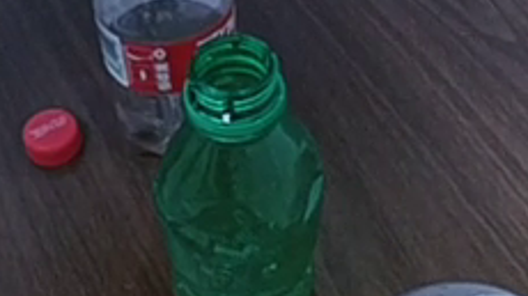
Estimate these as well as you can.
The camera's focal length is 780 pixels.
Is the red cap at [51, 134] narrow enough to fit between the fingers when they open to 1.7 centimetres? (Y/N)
N
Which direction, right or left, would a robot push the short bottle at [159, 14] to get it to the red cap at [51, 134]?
left
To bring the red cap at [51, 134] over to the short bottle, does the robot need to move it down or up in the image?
up
